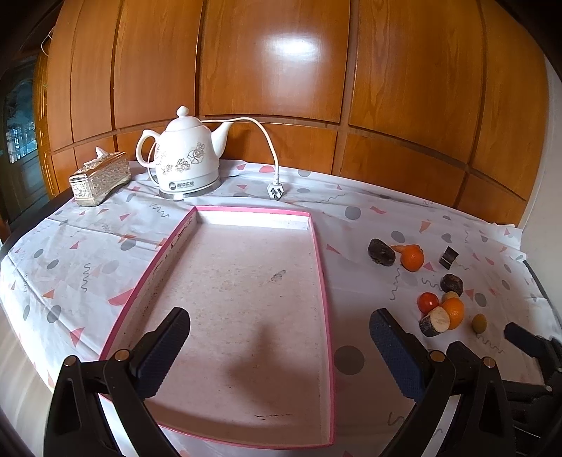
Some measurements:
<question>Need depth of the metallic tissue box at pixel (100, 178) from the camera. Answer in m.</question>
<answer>The metallic tissue box at pixel (100, 178) sits about 0.395 m away.</answer>
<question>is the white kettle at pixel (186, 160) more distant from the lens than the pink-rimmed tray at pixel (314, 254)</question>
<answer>Yep.</answer>
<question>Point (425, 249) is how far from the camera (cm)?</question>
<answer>34.1 cm from the camera.</answer>
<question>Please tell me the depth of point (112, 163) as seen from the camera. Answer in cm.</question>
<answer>Its depth is about 42.3 cm.</answer>
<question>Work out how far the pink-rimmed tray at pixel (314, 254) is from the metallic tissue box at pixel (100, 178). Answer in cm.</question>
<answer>About 55.2 cm apart.</answer>
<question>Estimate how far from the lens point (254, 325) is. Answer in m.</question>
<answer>Somewhere near 0.197 m.</answer>
